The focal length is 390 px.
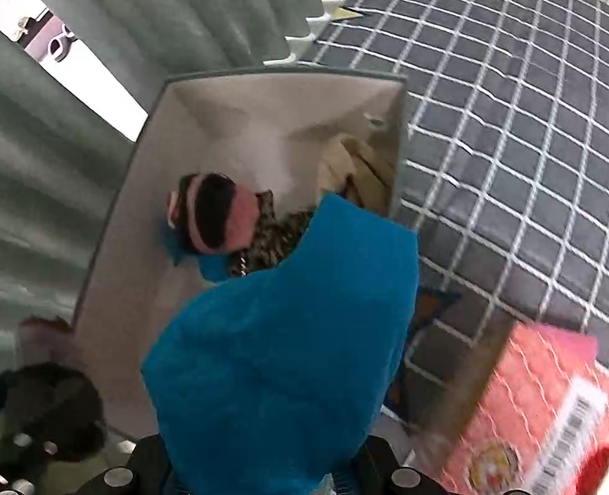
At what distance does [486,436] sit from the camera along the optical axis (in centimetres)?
12.2

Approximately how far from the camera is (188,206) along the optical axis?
248mm

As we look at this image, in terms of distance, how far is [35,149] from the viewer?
1.907ft

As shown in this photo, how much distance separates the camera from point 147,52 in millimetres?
710

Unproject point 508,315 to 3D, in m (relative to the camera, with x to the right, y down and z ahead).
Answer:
(0.159, 0.046, 0.267)

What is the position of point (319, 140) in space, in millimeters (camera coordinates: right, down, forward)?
(15, -99, 346)

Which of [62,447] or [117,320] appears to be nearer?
[62,447]

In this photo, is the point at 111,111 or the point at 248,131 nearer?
the point at 248,131

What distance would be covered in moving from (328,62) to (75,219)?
0.681 m

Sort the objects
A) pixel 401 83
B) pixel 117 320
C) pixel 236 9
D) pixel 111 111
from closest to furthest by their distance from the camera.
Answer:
pixel 401 83 < pixel 117 320 < pixel 236 9 < pixel 111 111

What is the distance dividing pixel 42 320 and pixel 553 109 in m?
0.450

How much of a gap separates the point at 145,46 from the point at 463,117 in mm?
685

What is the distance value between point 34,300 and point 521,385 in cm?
91.1

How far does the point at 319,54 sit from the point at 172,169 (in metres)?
0.205

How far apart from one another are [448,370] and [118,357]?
26.1cm

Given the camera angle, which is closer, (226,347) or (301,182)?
(226,347)

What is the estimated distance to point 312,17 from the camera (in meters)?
1.118

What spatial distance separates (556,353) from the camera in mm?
126

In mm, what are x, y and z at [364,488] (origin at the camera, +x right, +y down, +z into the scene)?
(15, 52, 72)

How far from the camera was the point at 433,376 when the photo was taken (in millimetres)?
265

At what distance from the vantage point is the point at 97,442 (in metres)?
0.143

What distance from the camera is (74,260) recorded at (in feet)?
2.575

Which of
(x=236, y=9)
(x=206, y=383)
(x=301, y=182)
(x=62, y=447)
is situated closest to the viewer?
(x=206, y=383)
